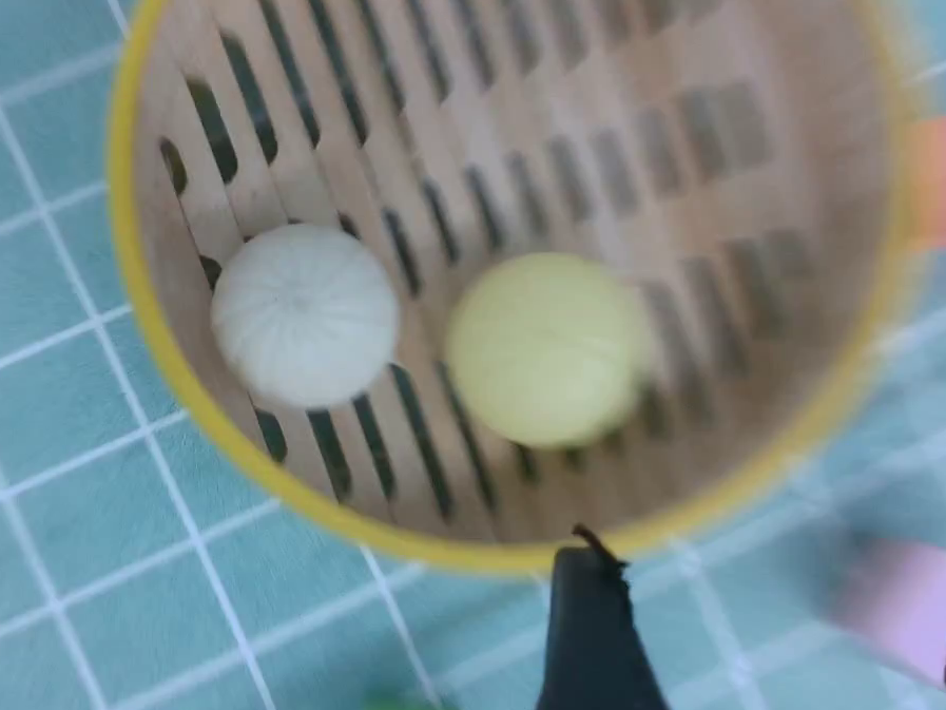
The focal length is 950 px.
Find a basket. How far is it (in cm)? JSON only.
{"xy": [660, 130], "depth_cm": 31.1}
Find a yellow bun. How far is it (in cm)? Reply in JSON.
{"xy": [547, 333], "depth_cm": 26.5}
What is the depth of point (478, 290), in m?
0.28
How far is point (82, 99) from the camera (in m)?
0.32
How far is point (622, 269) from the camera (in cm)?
30.5
